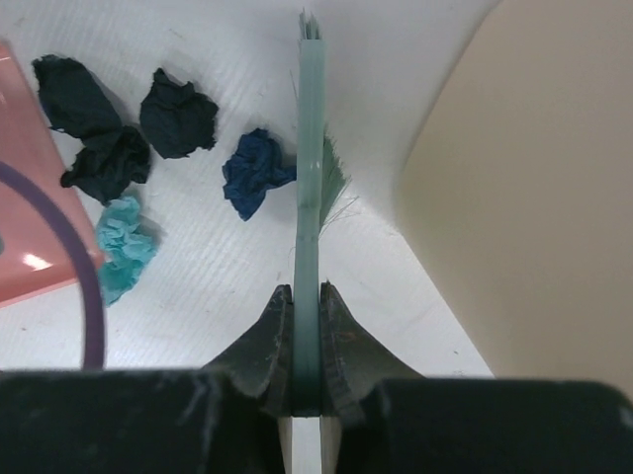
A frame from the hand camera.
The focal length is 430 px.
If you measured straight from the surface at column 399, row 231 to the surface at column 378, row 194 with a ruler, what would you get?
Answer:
About 3.1 cm
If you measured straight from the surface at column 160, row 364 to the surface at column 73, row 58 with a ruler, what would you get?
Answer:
About 21.4 cm
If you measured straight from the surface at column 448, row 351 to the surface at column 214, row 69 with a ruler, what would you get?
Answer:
About 26.6 cm
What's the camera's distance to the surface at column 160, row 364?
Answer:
About 31.7 cm
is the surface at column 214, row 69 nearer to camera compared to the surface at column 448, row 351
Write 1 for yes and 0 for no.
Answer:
1
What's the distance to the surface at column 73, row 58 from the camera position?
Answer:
About 24.3 cm
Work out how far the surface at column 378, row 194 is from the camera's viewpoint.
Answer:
About 28.8 cm
